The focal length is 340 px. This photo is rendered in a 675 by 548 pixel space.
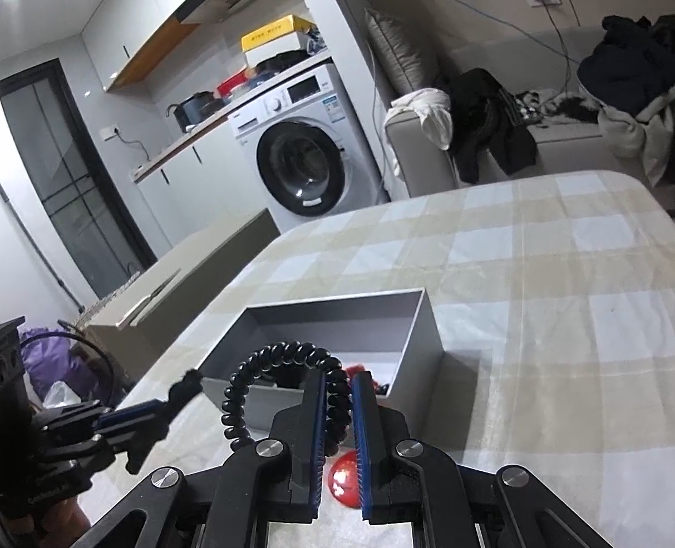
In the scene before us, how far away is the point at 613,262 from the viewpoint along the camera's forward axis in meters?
0.249

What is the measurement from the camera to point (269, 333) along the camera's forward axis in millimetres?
336

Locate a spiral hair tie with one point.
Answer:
[269,356]

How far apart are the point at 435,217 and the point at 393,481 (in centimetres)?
45.4

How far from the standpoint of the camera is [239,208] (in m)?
1.913

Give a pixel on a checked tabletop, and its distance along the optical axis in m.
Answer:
[580,294], 0.241 m

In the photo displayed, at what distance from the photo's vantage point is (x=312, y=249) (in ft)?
1.858

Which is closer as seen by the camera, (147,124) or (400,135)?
(400,135)

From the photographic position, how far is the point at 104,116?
188.1cm

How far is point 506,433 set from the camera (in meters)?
0.178

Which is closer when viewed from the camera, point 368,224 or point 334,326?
point 334,326

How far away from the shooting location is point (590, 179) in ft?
1.290

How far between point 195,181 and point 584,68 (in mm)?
2085

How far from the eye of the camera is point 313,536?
0.544ft

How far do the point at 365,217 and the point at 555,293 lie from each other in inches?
15.15

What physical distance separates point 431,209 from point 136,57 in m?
2.314

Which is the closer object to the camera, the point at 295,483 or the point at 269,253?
the point at 295,483

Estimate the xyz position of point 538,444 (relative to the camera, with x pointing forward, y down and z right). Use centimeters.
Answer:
(16.0, 10.0, 12.1)

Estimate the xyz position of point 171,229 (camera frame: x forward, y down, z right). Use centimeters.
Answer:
(228.5, -33.4, -120.8)
